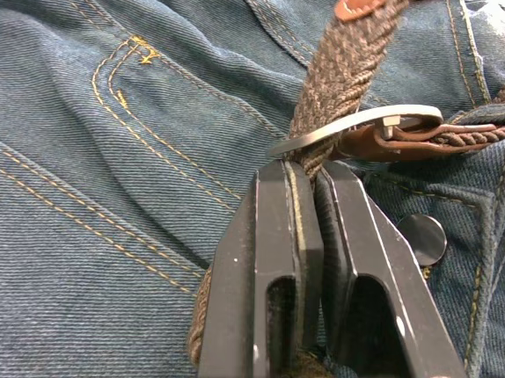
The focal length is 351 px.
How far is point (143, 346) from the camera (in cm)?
11.0
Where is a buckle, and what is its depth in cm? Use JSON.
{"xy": [341, 125], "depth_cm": 8.1}
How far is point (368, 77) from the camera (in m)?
0.085
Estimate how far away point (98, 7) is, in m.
0.179
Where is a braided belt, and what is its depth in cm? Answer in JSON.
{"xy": [339, 79], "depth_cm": 8.8}
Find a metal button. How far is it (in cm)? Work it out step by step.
Position in the image: (422, 237)
Edges: (412, 215), (439, 260)
Size in the image = √((439 - 412)² + (260 - 215)²) = 52 px
Physical size ≈ 1.4 cm
Depth = focal length × physical size / size in the image = 351 × 1.4 / 52 = 9.4 cm
